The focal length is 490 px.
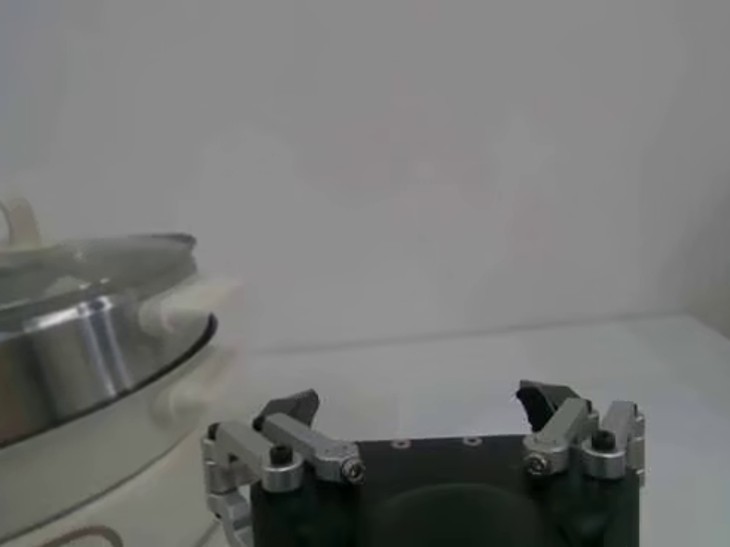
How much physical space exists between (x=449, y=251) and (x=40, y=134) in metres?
0.54

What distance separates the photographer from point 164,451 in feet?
1.14

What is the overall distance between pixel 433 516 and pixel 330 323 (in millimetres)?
574

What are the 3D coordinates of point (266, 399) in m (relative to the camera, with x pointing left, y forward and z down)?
(0.117, 0.598, 0.151)

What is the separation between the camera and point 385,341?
0.70 metres

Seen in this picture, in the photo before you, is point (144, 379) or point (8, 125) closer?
point (144, 379)

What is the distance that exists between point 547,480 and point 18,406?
28.4cm

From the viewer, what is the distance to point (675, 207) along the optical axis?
2.079 feet

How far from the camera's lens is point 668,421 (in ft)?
1.45

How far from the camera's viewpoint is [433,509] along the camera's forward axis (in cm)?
12.7

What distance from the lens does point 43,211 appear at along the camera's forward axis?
66.8 centimetres

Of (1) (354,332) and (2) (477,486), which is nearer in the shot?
(2) (477,486)

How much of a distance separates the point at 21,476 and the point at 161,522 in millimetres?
99

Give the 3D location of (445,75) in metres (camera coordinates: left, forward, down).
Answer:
(-0.099, 0.597, -0.242)

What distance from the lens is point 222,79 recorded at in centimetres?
61.1

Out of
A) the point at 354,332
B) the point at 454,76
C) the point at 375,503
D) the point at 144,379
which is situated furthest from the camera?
the point at 354,332

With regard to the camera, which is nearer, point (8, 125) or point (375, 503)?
point (375, 503)

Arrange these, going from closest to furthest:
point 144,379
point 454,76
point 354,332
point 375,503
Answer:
point 375,503 < point 144,379 < point 454,76 < point 354,332

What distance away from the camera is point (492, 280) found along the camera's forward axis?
669mm

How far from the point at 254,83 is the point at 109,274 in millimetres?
368

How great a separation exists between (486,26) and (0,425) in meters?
0.59

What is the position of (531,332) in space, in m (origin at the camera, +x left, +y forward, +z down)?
(-0.233, 0.674, 0.082)

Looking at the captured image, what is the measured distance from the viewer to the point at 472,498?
129 millimetres
